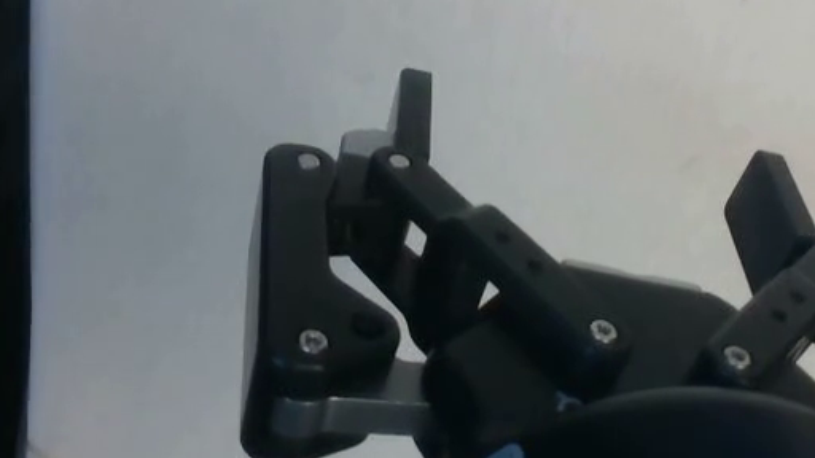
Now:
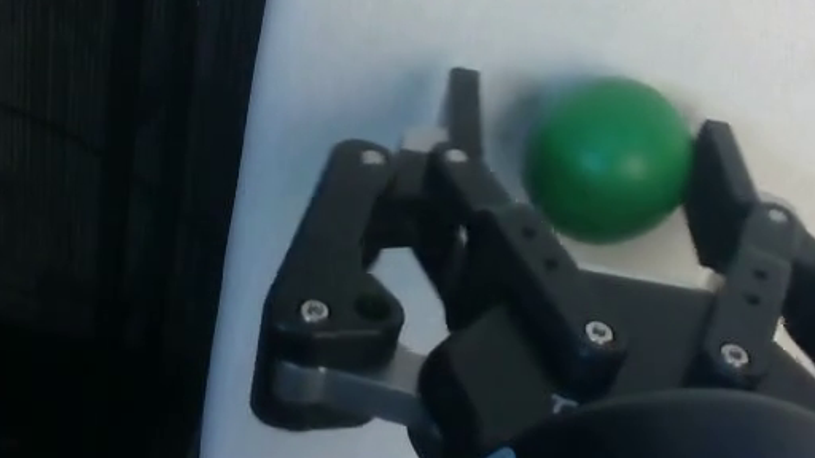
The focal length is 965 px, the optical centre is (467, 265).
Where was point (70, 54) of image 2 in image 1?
out of view
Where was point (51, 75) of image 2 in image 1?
out of view
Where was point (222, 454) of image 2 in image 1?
[44, 100]
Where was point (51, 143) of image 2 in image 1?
out of view
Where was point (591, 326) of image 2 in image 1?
moved
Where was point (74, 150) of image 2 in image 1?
out of view
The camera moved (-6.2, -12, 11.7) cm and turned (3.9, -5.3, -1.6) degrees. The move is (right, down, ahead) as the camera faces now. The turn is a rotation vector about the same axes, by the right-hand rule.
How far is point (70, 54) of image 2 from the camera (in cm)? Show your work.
Same point in image 1: out of view, so can't triangulate
Depth ≈ 104.0 cm
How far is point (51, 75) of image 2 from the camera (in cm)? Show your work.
Same point in image 1: out of view, so can't triangulate
Depth ≈ 105.4 cm
